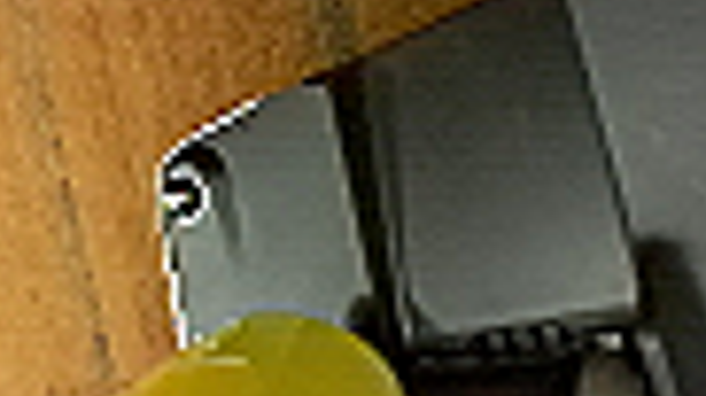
### Assess if point (616,182) is at a larger distance from the camera than point (11,236).
Options: Yes | No
No

### Distance of point (632,221) from the lens?
Options: 419 mm | 676 mm
419 mm

### 1000 mm: is point (492,112) farther than that from the camera?
Options: Yes | No
No

### distance from point (166,19) to point (632,221)?
Options: 1482 mm | 769 mm | 399 mm
769 mm

### Tell me how far into the scene point (166,19) sits, measured from the camera.
Options: 2061 mm | 998 mm | 4259 mm | 483 mm
998 mm

